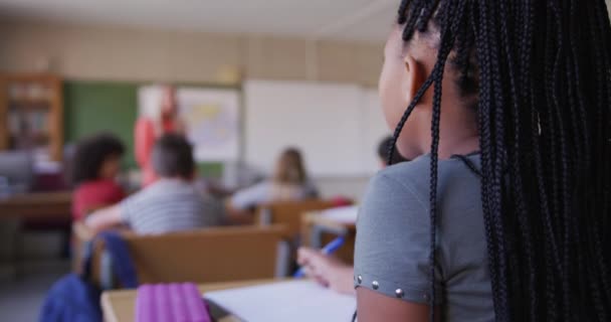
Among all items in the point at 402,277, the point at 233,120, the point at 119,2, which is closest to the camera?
the point at 402,277

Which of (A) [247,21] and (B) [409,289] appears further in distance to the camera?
(A) [247,21]

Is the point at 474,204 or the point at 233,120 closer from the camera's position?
the point at 474,204

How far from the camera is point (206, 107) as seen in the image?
6.87 metres

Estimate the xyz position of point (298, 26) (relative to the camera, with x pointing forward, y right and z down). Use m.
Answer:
(6.66, -0.08, -1.58)

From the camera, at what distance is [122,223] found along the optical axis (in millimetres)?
2205

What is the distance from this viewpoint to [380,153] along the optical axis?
2838 millimetres

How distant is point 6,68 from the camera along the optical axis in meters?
6.13

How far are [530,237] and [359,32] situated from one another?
6760mm

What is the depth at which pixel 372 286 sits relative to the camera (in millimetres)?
560

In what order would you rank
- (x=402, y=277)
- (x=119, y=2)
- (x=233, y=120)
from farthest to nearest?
(x=233, y=120)
(x=119, y=2)
(x=402, y=277)

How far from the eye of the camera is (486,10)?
57cm

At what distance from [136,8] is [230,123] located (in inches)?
71.5

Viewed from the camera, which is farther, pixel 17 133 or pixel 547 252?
pixel 17 133

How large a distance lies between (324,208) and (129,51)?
14.2 ft

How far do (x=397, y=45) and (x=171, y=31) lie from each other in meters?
6.46

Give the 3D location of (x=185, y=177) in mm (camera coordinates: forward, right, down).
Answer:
(2262, -479, 66)

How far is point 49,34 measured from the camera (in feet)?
20.6

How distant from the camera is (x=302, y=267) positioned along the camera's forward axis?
0.98 m

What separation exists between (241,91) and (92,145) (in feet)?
13.0

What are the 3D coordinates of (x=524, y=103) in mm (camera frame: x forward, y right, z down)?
(572, 220, -58)

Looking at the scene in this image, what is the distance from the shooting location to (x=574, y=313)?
1.89 ft

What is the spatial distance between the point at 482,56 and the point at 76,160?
294cm
